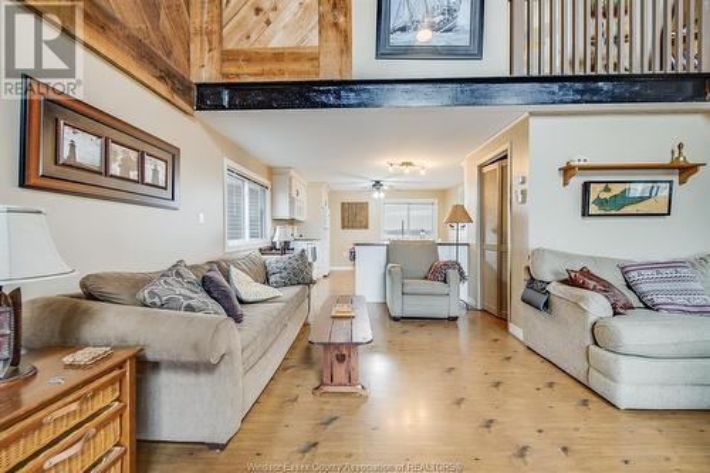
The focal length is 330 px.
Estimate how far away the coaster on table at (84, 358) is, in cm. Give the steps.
Endpoints: (64, 365), (111, 348)
Actual size ≈ 19.2 cm
Apparent size = √((111 - 64)² + (365 - 348)²) = 50 px
Depth = focal length · actual size / apparent size = 330 · 19.2 / 50 = 126.7 cm
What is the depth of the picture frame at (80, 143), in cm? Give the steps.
Endpoints: (59, 119), (102, 173)
Actual size ≈ 38.5 cm
Apparent size = √((102 - 59)² + (173 - 119)²) = 69 px
Depth = focal length · actual size / apparent size = 330 · 38.5 / 69 = 184.1 cm
